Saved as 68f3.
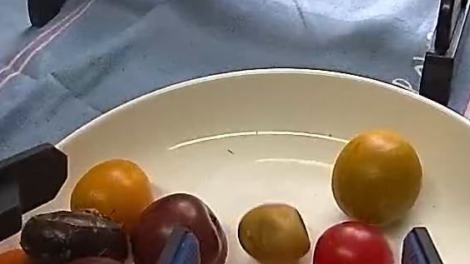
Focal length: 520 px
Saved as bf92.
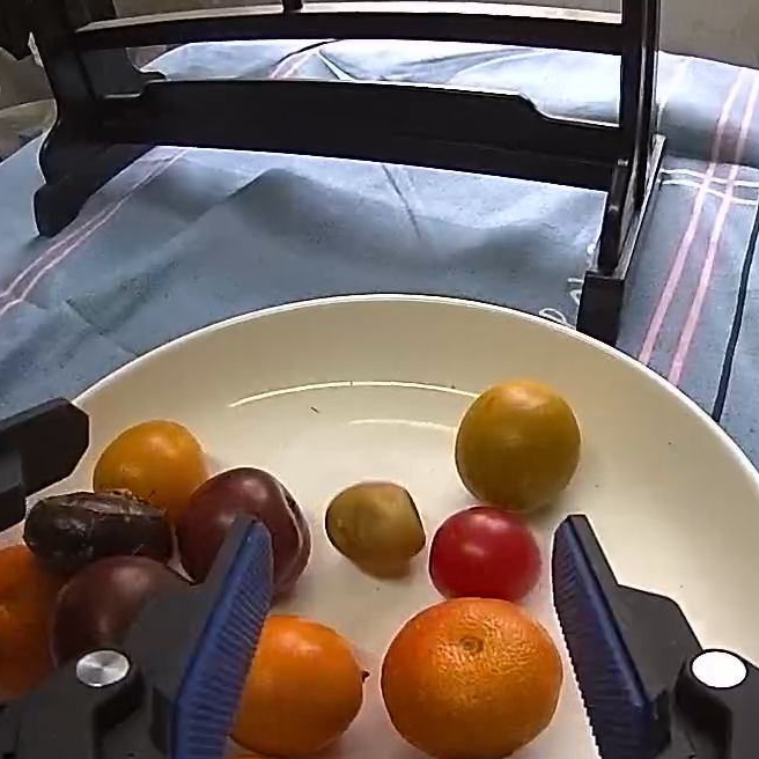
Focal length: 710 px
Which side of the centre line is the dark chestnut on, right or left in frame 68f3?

Left.

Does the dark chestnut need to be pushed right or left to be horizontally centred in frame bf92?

Right.

